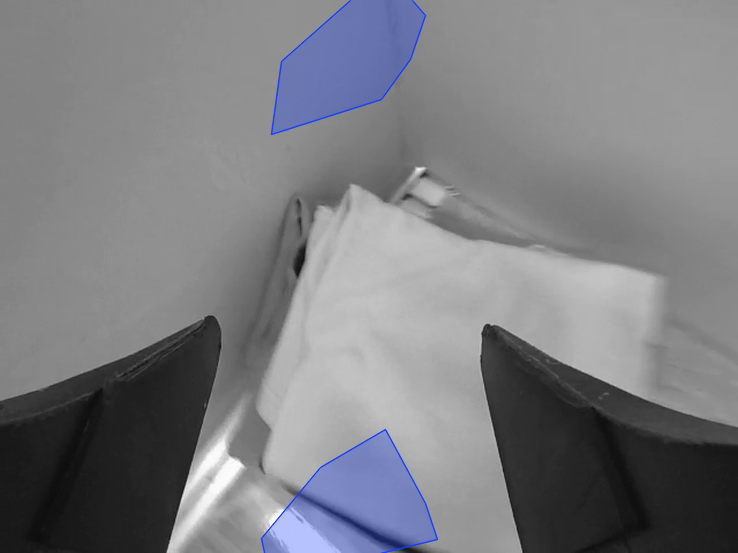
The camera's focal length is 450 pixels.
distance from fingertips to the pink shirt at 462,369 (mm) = 165
